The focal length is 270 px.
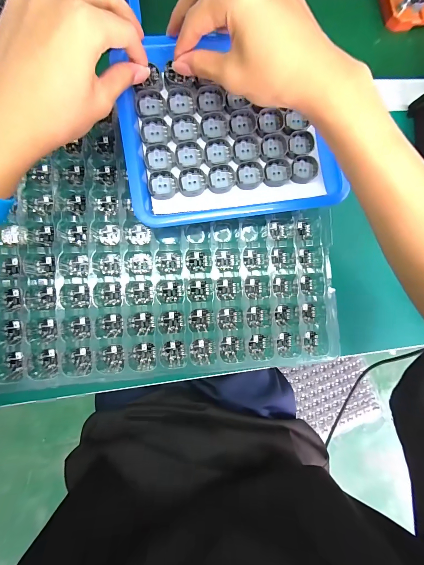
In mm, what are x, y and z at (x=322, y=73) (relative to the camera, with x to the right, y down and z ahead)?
(76, -144, 184)

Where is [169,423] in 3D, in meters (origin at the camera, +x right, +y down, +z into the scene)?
(-0.057, 0.191, 0.361)

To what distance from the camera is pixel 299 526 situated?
0.217 m

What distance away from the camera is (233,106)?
10.73 inches

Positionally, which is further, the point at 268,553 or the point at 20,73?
the point at 268,553

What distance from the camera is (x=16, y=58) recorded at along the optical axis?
0.162m

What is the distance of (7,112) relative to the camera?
0.162m

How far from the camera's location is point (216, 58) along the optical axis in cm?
20.8

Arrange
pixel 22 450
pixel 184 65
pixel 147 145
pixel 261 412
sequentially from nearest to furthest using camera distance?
pixel 184 65, pixel 147 145, pixel 261 412, pixel 22 450

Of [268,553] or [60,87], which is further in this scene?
[268,553]

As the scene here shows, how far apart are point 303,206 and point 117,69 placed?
0.685 feet

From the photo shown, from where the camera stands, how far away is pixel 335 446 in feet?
3.219

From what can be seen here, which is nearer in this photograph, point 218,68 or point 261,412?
point 218,68

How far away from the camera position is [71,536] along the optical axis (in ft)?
0.752

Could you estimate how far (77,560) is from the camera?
0.217 meters

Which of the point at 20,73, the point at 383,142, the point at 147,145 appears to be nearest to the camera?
the point at 20,73

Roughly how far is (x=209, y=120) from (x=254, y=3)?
10.6cm

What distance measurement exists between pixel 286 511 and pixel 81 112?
363mm

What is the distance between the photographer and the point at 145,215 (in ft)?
0.823

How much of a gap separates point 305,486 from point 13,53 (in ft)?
1.389

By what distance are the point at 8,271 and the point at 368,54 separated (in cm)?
55.7

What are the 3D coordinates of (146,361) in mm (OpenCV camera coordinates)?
(-70, 86, 289)

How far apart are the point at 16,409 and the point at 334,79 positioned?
1.184 meters
